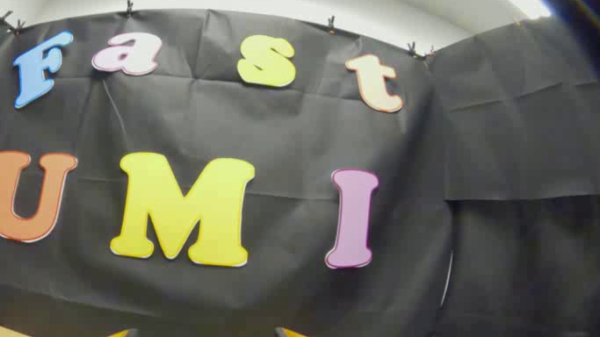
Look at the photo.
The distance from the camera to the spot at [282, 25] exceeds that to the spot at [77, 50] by 36.3 centimeters.
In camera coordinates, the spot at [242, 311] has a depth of 60.8 centimeters.
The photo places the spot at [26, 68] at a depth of 54.0 centimeters.
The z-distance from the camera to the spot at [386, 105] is 99.3 centimeters.
